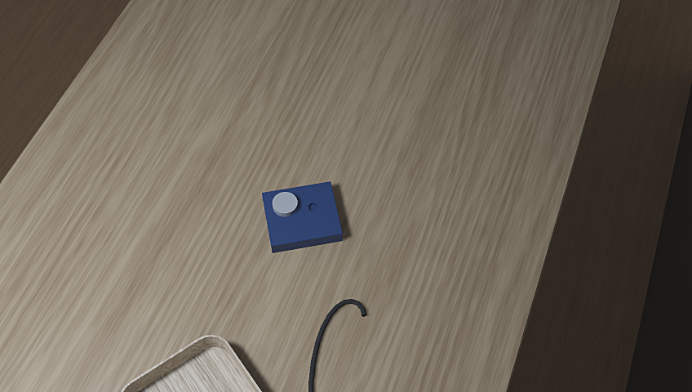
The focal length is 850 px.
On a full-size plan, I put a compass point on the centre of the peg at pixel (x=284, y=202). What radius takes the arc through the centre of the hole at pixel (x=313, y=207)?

approximately 3 cm

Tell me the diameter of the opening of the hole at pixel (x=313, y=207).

approximately 1 cm

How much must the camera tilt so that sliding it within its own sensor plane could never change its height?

approximately 32°

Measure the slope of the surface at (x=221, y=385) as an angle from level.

approximately 0°

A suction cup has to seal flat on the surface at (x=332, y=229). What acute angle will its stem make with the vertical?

approximately 0°

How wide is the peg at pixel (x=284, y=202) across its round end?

approximately 3 cm

